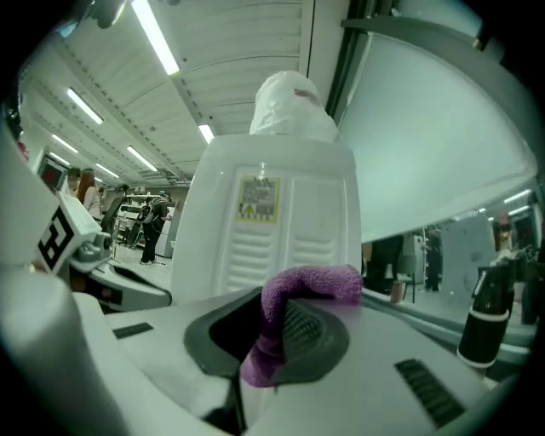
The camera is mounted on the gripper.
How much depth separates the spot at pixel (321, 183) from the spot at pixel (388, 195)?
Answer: Roughly 33.6 centimetres.
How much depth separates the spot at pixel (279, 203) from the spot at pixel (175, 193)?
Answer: Roughly 374.1 centimetres.
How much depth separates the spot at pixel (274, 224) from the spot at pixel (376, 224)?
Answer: Roughly 44.1 centimetres.
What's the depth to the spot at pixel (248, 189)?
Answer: The depth is 18.1 centimetres.
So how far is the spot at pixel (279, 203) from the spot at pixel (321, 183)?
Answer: Straight line: 7.1 centimetres.
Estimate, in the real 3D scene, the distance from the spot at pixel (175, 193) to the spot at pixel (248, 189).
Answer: I'd say 515.4 centimetres.
